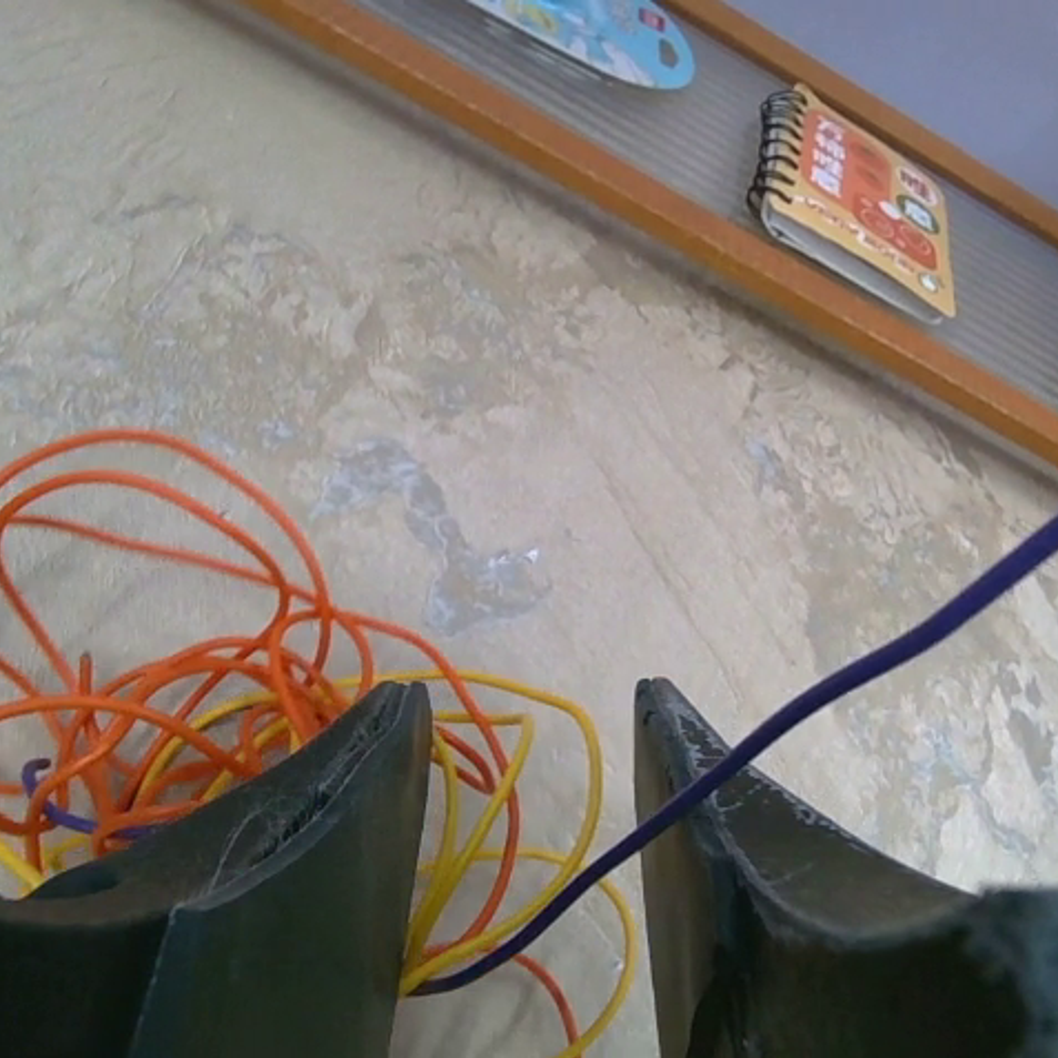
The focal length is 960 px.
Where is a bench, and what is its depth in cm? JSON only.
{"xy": [688, 513], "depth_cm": 26.7}
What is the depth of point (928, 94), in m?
0.450
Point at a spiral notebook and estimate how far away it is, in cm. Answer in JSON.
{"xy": [857, 194], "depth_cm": 35.8}
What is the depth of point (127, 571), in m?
0.189
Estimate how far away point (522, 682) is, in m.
0.214
